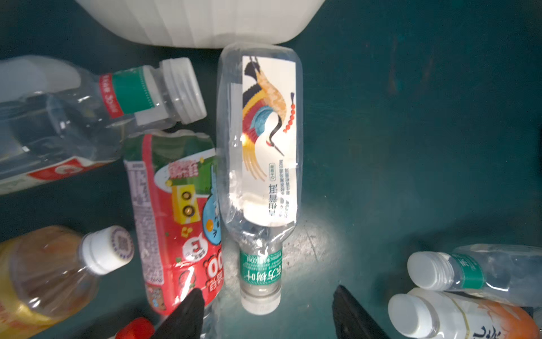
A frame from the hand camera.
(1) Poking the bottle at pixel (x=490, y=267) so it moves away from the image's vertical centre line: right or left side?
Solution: left
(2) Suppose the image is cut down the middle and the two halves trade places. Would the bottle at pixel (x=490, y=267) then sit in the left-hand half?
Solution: yes
